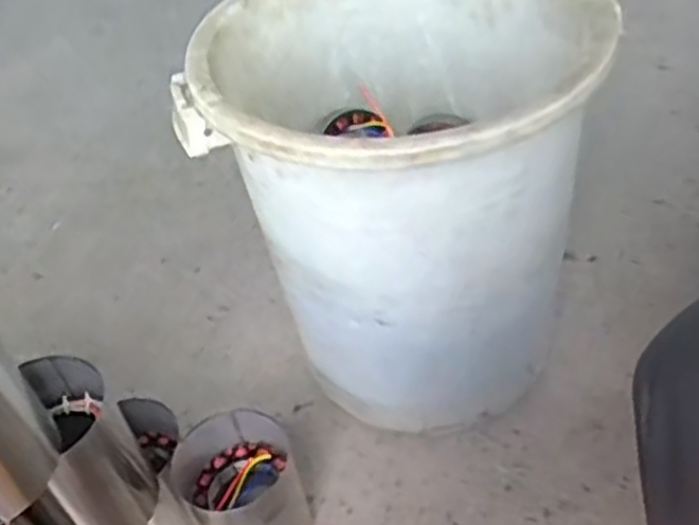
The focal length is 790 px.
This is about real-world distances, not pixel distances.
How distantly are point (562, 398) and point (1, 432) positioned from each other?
2.230 ft

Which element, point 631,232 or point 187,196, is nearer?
point 631,232

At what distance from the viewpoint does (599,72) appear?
64.3cm

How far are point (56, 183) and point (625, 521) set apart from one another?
3.655ft

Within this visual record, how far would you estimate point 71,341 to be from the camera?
1.239 meters

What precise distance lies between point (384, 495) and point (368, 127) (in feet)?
1.509

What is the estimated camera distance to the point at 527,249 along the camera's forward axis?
806 millimetres

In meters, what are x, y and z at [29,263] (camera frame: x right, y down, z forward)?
(-0.531, 0.001, 1.335)

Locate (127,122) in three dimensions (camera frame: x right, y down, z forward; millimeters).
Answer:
(-469, -297, 1695)

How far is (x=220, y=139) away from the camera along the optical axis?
72.6 centimetres

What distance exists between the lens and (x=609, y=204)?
1247mm

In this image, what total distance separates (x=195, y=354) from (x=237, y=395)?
100 mm

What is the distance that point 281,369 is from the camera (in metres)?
1.104

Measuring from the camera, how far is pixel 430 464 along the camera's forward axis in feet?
3.180

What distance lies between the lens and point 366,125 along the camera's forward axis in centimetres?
100.9

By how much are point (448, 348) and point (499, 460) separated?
0.198 m

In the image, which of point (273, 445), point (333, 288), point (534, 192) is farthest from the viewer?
point (273, 445)

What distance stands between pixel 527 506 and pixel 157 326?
604 mm

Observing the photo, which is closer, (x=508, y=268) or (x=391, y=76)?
(x=508, y=268)

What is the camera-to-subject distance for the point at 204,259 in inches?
50.17

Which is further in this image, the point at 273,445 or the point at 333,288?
the point at 273,445

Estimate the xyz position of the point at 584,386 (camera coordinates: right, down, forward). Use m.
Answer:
(0.308, 0.163, 1.020)

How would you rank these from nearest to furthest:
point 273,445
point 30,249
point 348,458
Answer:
1. point 273,445
2. point 348,458
3. point 30,249
